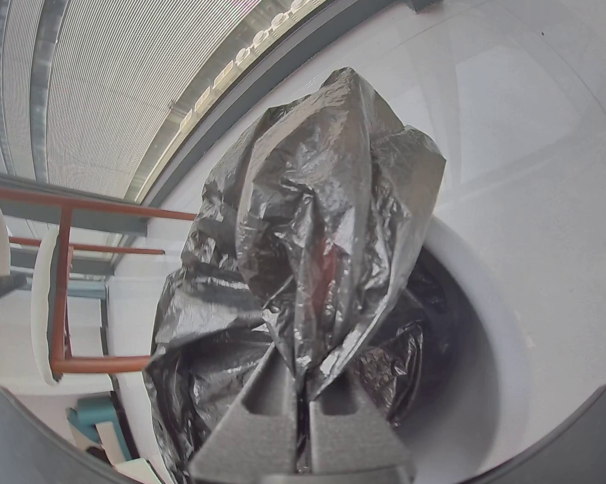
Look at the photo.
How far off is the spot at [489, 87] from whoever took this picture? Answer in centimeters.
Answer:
The spot at [489, 87] sits about 20.7 centimeters away.
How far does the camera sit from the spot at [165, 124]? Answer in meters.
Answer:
The depth is 0.619 meters.
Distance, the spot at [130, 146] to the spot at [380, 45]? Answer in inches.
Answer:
Estimated: 34.8 inches.
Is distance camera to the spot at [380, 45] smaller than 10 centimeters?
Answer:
no
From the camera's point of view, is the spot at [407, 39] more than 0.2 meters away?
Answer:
yes
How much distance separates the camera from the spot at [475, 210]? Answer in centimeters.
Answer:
Somewhere near 23.4 centimeters.
